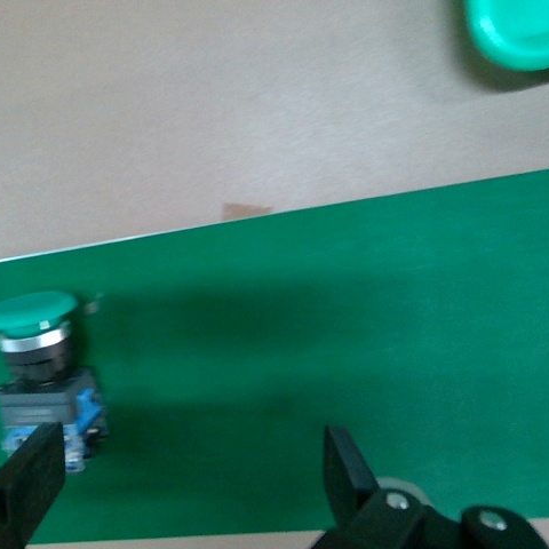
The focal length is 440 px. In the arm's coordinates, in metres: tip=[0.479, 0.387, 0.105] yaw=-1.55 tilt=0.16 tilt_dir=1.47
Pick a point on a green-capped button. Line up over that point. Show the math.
Green-capped button: pixel (30, 315)
Spot straight below the gripper: (216, 397)
Offset right in the picture ≈ -0.077 m
Offset up in the picture ≈ 0.042 m
Picture right, in the arm's axes = (cos(yaw), sin(yaw)) = (cos(-1.55), sin(-1.55)) = (0.021, -1.000)
Picture up, in the arm's axes = (-sin(yaw), cos(yaw)) = (1.000, 0.021)
Move = offset right × picture right + offset up × picture up = -0.077 × (0.021, -1.000) + 0.042 × (1.000, 0.021) = (0.040, 0.078) m
Goal = tip + move = (0.479, 0.387) + (0.040, 0.078) = (0.519, 0.465) m
Length of the move = √(0.040² + 0.078²) = 0.088 m
Lined up before moving (within 0.02 m)? 0.088 ≥ 0.02, so no
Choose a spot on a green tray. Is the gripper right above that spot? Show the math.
Green tray: pixel (525, 34)
Spot straight below the gripper: (216, 397)
Offset right in the picture ≈ 0.154 m
Offset up in the picture ≈ 0.175 m
Picture right, in the arm's axes = (cos(yaw), sin(yaw)) = (cos(-1.55), sin(-1.55)) = (0.021, -1.000)
Picture up, in the arm's axes = (-sin(yaw), cos(yaw)) = (1.000, 0.021)
Move = offset right × picture right + offset up × picture up = 0.154 × (0.021, -1.000) + 0.175 × (1.000, 0.021) = (0.178, -0.150) m
Goal = tip + move = (0.479, 0.387) + (0.178, -0.150) = (0.657, 0.237) m
Length of the move = √(0.178² + (-0.150)²) = 0.233 m
Lined up (within 0.02 m)? 0.233 ≥ 0.02, so no
